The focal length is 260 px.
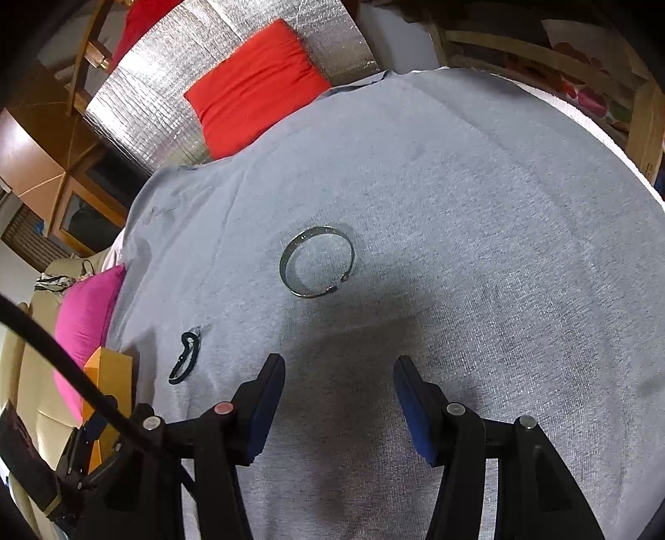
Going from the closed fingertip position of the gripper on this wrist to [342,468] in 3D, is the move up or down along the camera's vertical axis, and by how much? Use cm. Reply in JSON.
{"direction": "down", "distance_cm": 6.7}

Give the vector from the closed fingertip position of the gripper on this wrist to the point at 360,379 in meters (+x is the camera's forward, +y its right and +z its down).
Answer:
(0.018, 0.013, 0.016)

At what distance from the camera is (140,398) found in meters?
0.271

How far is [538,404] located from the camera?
0.093 metres

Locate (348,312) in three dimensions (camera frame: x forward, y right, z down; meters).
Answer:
(0.173, 0.008, 0.013)

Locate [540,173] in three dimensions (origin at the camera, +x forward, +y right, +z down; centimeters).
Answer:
(14.4, 16.7, -9.8)

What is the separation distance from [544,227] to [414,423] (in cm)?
15.4

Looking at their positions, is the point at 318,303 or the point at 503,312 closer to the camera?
the point at 503,312

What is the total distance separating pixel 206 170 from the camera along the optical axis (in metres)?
0.534

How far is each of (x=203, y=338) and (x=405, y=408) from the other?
214mm

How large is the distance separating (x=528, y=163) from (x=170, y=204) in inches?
25.47

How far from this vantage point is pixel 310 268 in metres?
0.205

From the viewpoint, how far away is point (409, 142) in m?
0.225

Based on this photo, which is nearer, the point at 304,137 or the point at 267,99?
the point at 304,137

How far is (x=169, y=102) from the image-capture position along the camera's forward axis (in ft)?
1.877

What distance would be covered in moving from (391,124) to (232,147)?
1.699 ft

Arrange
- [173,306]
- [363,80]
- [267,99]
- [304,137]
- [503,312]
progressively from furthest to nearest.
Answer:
[267,99] > [363,80] > [304,137] > [173,306] > [503,312]

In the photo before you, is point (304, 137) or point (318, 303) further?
point (304, 137)

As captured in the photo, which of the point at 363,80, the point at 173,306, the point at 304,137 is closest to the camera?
the point at 173,306

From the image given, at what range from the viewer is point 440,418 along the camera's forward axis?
72 mm

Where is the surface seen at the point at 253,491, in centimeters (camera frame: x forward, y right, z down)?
(13.8, -6.0, 14.5)

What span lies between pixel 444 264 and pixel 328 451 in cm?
13.9

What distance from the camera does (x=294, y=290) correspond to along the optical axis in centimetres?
20.1

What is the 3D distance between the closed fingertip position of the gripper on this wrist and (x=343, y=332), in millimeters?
40

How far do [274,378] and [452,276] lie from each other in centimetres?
12.0

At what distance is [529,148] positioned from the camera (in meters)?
0.157

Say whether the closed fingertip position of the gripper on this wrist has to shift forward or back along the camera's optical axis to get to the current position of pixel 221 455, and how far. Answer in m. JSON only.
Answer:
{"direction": "back", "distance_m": 0.075}
